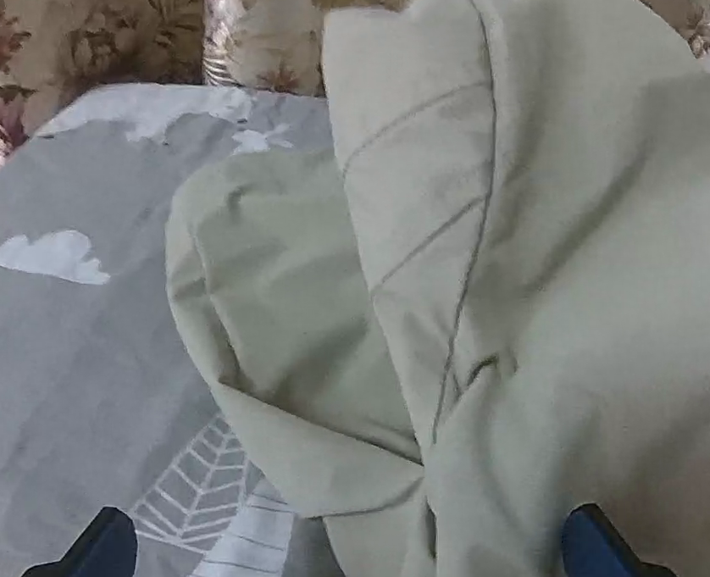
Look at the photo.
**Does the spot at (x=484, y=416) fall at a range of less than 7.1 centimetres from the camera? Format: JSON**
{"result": false}

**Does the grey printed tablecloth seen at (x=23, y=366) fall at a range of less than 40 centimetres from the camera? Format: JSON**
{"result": true}

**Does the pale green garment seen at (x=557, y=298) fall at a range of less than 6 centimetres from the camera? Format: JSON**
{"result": false}

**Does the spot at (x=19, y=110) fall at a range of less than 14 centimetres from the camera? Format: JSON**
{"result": false}

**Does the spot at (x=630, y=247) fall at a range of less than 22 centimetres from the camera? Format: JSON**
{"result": true}

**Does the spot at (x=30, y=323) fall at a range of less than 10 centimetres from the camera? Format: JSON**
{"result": false}

